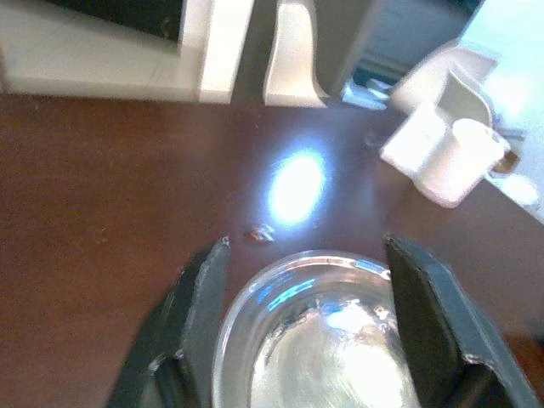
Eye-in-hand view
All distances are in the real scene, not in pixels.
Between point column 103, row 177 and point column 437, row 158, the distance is 41.8 centimeters.
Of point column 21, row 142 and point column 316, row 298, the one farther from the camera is point column 21, row 142.
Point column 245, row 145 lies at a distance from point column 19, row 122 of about 21.8 centimeters.
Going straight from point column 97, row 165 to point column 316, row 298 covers 21.9 centimeters.
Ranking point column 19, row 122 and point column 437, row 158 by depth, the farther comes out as point column 437, row 158.
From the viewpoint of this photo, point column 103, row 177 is 29.5 centimeters away.
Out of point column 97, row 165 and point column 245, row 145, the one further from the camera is point column 245, row 145.
